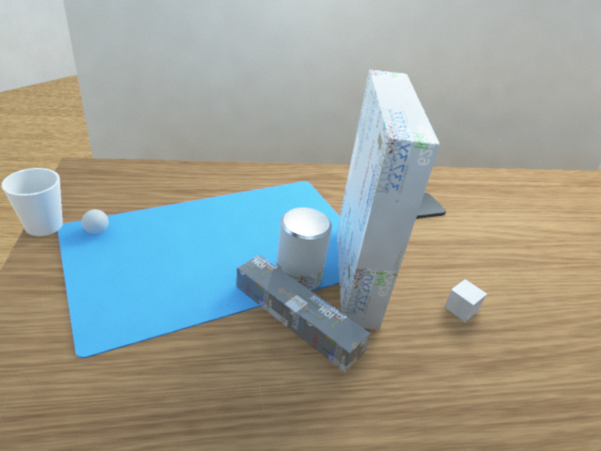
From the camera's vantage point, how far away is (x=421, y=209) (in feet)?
2.94

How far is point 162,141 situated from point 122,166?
0.938ft

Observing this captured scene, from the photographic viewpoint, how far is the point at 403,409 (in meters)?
0.55

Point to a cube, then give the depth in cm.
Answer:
[465,300], 66.4 cm

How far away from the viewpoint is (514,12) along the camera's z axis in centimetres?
110.9

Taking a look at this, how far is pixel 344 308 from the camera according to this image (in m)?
0.64

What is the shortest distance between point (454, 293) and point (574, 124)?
37.90 inches

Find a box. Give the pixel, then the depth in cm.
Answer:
(382, 194), 50.7 cm

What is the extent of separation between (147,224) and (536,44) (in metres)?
1.06

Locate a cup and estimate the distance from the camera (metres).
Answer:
(37, 206), 0.682 metres

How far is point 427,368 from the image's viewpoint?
603 mm

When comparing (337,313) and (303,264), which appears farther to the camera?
(303,264)

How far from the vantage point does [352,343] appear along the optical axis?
0.57m

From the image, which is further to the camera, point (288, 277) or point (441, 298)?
point (441, 298)

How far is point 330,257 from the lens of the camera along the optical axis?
29.82 inches

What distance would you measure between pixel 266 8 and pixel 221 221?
53.4cm

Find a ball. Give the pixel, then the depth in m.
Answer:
(95, 222), 0.716 m

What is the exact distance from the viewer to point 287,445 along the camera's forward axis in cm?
50.1

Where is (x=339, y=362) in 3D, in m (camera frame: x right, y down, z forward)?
(0.050, 0.175, 0.579)

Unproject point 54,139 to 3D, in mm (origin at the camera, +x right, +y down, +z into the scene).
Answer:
(-1311, -459, 2419)

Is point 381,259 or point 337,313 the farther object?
point 337,313
